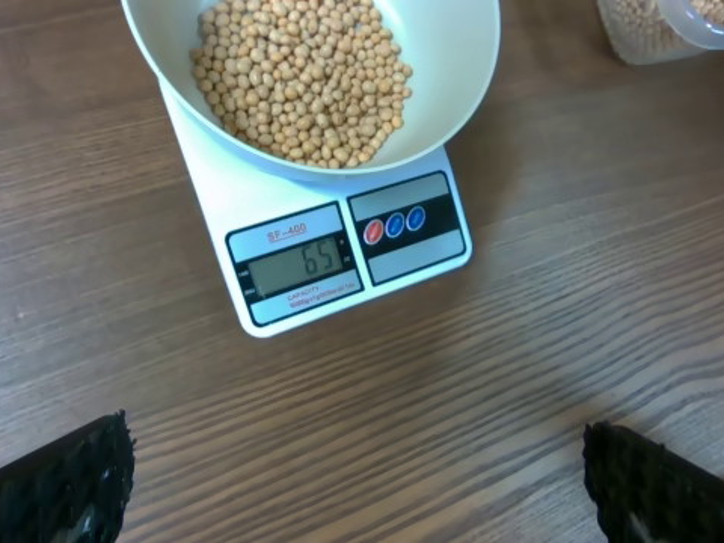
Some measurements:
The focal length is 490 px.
distance, fingertips to the display located at (x=294, y=264): 19.4 cm
